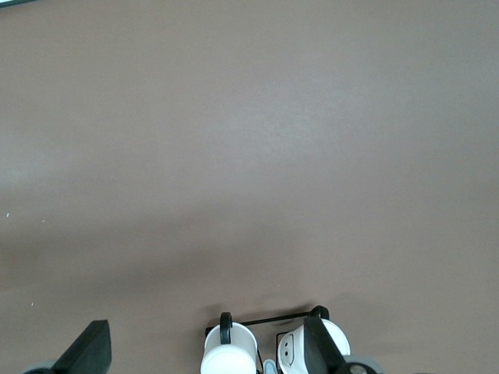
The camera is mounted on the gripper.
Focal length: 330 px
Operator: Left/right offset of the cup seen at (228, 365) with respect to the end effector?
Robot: 1.2 centimeters right
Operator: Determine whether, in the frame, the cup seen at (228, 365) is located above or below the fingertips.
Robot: below
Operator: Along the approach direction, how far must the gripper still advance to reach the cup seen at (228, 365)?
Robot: 31.3 centimeters
